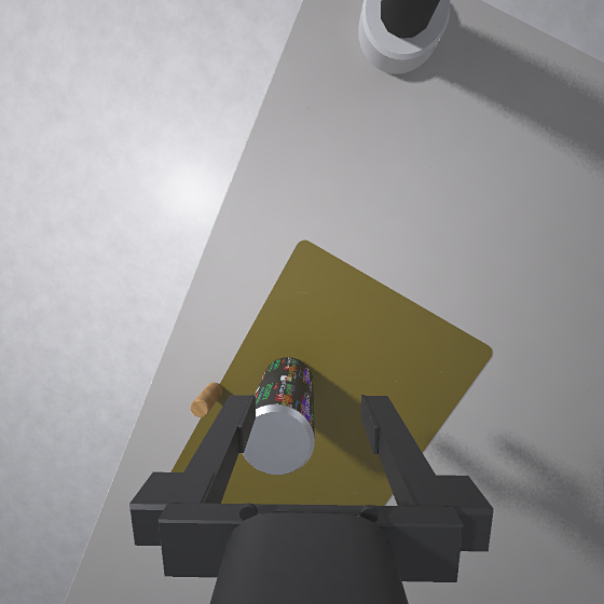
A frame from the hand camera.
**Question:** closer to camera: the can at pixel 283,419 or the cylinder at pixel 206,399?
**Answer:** the can

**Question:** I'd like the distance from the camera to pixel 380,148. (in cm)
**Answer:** 29.0 cm

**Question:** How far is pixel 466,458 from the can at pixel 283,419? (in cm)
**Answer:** 29.9 cm

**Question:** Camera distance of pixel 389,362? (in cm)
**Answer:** 32.2 cm

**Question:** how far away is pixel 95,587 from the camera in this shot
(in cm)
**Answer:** 38.8 cm

